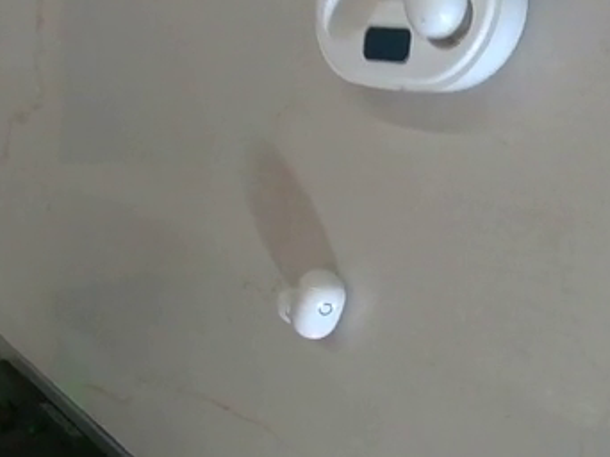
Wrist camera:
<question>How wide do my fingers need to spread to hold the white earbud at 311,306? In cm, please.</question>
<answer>Approx. 1.9 cm</answer>
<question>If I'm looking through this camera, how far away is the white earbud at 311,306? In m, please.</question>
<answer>Approx. 0.209 m</answer>
